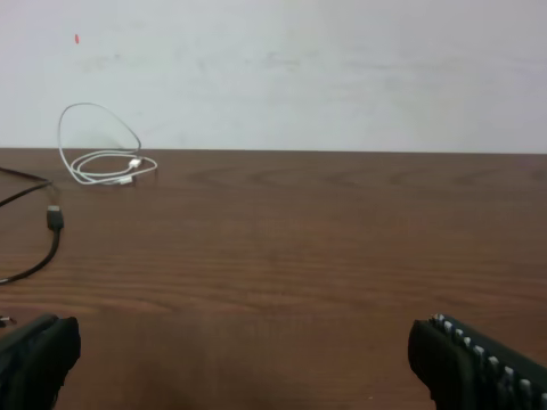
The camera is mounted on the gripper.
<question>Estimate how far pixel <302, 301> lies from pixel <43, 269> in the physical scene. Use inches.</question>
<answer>9.8 in</answer>
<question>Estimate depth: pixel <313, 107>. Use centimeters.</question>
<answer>59.4 cm</answer>
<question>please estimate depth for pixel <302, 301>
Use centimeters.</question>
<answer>33.5 cm</answer>
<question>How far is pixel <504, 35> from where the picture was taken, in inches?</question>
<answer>22.7 in</answer>
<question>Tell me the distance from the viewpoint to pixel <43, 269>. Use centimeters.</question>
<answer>34.1 cm</answer>
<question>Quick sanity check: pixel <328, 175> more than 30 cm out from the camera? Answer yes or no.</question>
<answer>yes</answer>
